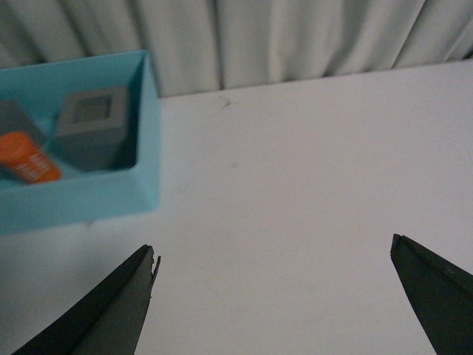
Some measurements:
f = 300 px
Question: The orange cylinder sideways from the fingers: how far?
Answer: 283 mm to the left

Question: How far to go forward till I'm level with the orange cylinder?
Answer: 258 mm

